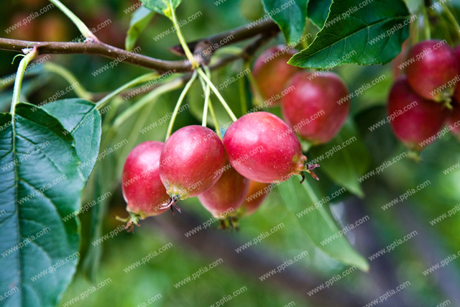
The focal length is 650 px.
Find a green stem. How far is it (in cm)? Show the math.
Pixel: (146, 101)
Opposite edges: (111, 128), (180, 79)
Size in pixels = √((180 − 111)² + (128 − 79)²) = 85 px
Actual size ≈ 3.9 cm
Depth = focal length × actual size ÷ size in pixels = 650 × 3.9 ÷ 85 = 29.8 cm
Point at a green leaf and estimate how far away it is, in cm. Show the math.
Pixel: (318, 221)
Opposite edges: (286, 181), (363, 270)
Size in pixels = √((363 − 286)² + (270 − 181)²) = 118 px
Actual size ≈ 5.2 cm
Depth = focal length × actual size ÷ size in pixels = 650 × 5.2 ÷ 118 = 28.6 cm
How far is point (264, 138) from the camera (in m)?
0.22
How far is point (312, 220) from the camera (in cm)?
28.9
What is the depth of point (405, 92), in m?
0.27
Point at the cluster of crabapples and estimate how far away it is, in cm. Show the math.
Pixel: (238, 147)
Opposite edges: (129, 210), (346, 89)
Size in pixels = √((346 − 129)² + (210 − 89)²) = 248 px
Actual size ≈ 8.8 cm
Depth = focal length × actual size ÷ size in pixels = 650 × 8.8 ÷ 248 = 23.1 cm
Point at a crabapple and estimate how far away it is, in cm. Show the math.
Pixel: (264, 149)
Opposite edges: (227, 129), (317, 177)
Size in pixels = √((317 − 227)² + (177 − 129)²) = 102 px
Actual size ≈ 3.4 cm
Depth = focal length × actual size ÷ size in pixels = 650 × 3.4 ÷ 102 = 21.7 cm
